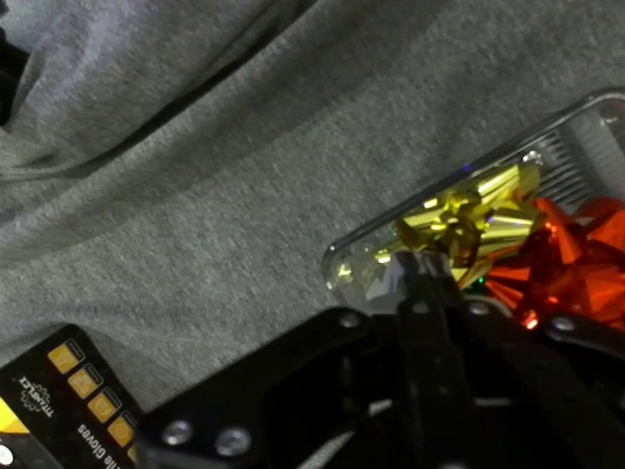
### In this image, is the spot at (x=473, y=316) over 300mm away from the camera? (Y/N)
N

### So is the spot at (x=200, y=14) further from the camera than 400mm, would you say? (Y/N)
N

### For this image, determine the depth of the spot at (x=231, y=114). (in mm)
231mm

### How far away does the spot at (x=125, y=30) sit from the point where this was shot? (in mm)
207mm

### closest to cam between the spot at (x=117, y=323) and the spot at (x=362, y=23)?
The spot at (x=362, y=23)

